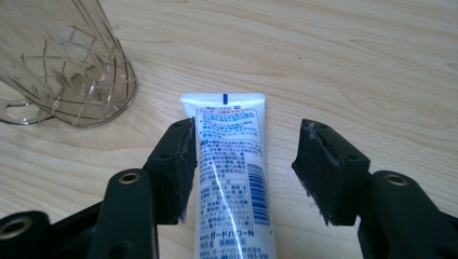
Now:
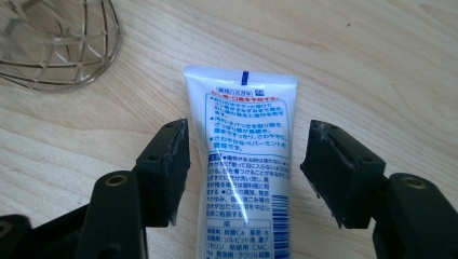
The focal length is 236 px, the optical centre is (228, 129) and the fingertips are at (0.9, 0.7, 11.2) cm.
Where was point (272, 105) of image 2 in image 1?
[246, 112]
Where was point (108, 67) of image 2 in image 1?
[128, 107]
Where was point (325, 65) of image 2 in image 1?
[286, 85]
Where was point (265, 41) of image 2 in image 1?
[239, 76]
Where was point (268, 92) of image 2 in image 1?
[243, 106]
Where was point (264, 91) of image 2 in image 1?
[240, 106]
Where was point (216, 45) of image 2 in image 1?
[204, 83]
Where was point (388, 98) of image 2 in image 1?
[338, 101]
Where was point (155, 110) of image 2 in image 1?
[161, 131]
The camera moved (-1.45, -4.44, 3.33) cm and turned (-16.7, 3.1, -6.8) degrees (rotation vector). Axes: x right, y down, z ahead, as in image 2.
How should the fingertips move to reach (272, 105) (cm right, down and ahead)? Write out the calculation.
In image 1: (246, 112)
Lens distortion: small
Corrected for the turn = (246, 112) rotated by (16.7, -3.1, 6.8) degrees = (240, 41)
Disparity in y = 41 − 105 = -64 px
Pixels from centre = 41 − 129 = -88 px
Depth = (focal length × move down − pixels from centre × move ahead) ÷ disparity = (236 × (-4.44) − (-88) × 3.33) ÷ (-64) = (-1047.84 − (-293.04)) ÷ (-64) = -754.8 ÷ (-64) = 11.8 cm
Right of the camera = (x − centre x) × depth ÷ focal length = (272 − 228) × 11.8 ÷ 236 = 2.2 cm
Down from the camera = (y − centre y) × depth ÷ focal length = (105 − 129) × 11.8 ÷ 236 = -1.2 cm
Offset = (right, down, depth) − fingertips = (2.2, -1.2, 11.8) − (0.9, 0.7, 11.2) = (1.3, -1.9, 0.6) cm
Would the fingertips close on that exact spot? maybe
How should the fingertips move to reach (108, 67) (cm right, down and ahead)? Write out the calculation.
In image 1: (128, 107)
Lens distortion: small
Corrected for the turn = (128, 107) rotated by (16.7, -3.1, 6.8) degrees = (111, 18)
Disparity in y = 18 − 67 = -49 px
Pixels from centre = 18 − 129 = -111 px
Depth = (focal length × move down − pixels from centre × move ahead) ÷ disparity = (236 × (-4.44) − (-111) × 3.33) ÷ (-49) = (-1047.84 − (-369.63)) ÷ (-49) = -678.21 ÷ (-49) = 13.8 cm
Right of the camera = (x − centre x) × depth ÷ focal length = (108 − 228) × 13.8 ÷ 236 = -7.0 cm
Down from the camera = (y − centre y) × depth ÷ focal length = (67 − 129) × 13.8 ÷ 236 = -3.6 cm
Offset = (right, down, depth) − fingertips = (-7.0, -3.6, 13.8) − (0.9, 0.7, 11.2) = (-7.9, -4.3, 2.6) cm
Would the fingertips close on that exact spot? no
